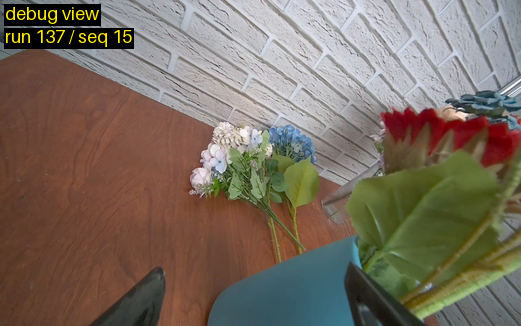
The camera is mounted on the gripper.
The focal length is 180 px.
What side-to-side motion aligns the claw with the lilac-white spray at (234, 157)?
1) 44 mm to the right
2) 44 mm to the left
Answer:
2
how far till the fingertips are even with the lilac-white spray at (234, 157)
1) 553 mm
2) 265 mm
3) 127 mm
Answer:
2
